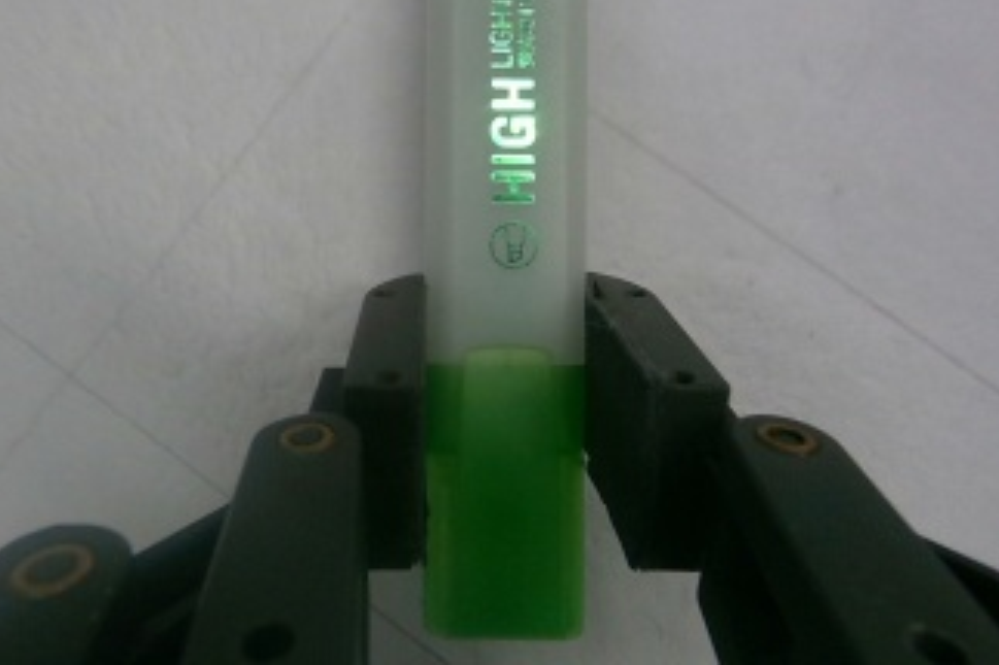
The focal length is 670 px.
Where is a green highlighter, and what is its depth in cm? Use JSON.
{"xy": [505, 307], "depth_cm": 8.7}
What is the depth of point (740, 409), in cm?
12.1
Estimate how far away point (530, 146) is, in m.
0.09
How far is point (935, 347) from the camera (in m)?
0.12
